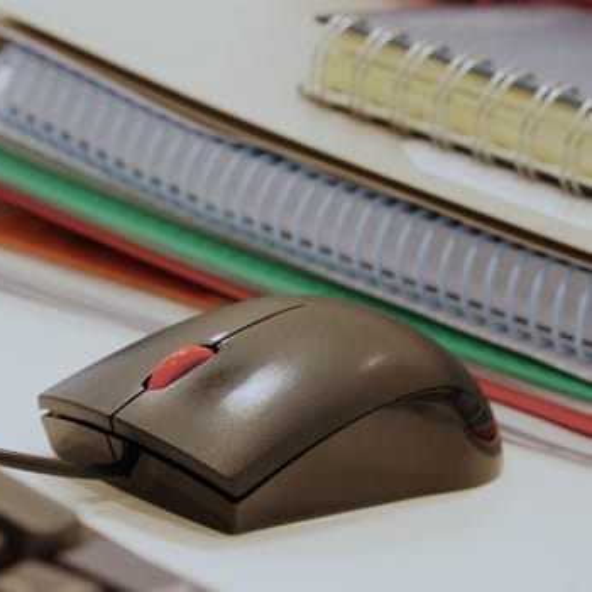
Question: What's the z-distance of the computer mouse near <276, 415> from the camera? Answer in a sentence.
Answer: It's about 49.3cm away.

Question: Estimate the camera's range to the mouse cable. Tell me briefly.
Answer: Roughly 50.1cm.

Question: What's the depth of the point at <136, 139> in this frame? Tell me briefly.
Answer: About 64.7cm from the camera.

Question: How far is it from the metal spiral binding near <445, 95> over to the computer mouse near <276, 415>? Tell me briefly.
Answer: Looks like 13.6cm.

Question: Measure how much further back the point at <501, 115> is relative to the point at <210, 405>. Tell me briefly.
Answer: By about 9.0cm.

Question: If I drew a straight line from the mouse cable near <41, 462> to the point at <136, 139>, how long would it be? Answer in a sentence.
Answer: It's about 16.8cm.

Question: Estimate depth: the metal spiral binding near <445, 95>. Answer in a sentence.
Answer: The depth is 59.4cm.

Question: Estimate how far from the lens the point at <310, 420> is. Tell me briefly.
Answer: Around 49.6cm.

